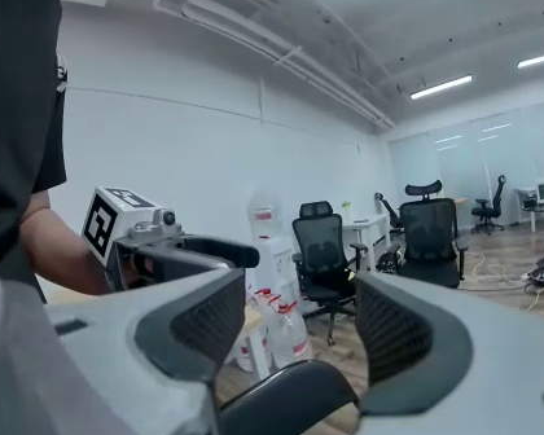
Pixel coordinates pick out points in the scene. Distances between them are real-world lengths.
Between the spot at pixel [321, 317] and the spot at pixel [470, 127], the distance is 500 cm.
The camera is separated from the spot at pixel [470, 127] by 275 cm.
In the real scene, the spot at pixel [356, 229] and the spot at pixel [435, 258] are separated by 133 cm, point to point.
